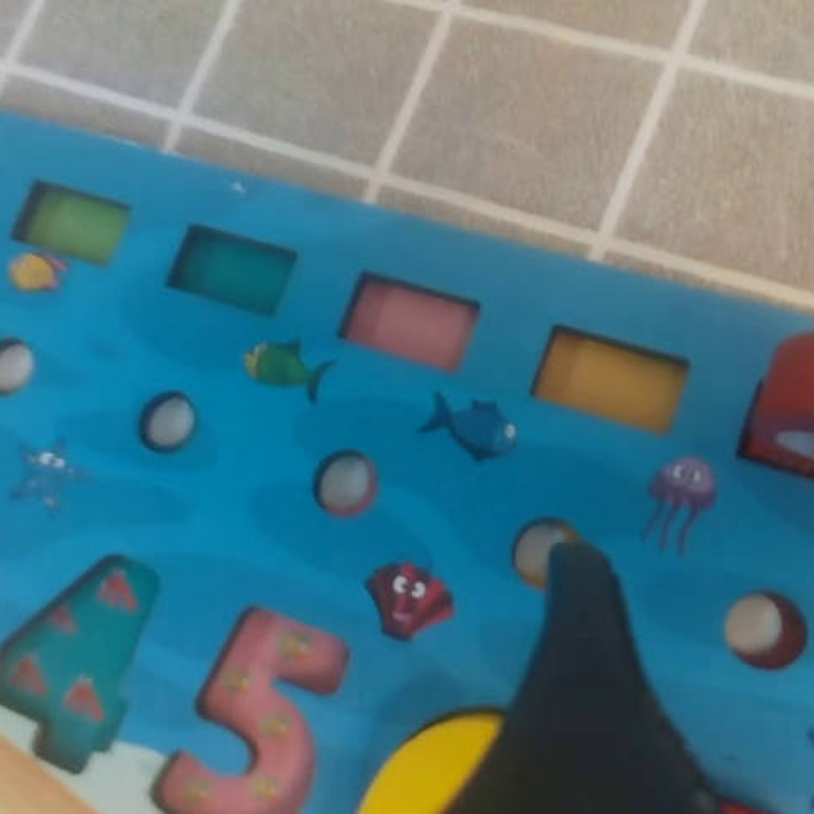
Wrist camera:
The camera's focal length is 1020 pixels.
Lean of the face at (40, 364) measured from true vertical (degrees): 87
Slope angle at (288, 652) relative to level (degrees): 3
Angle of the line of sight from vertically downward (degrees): 21
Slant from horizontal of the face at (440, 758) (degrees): 2
